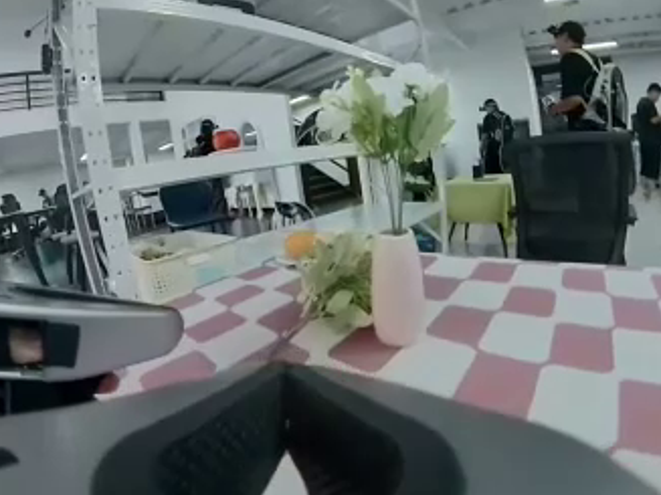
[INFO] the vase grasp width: 5.4 cm.
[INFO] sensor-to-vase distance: 30.0 cm.
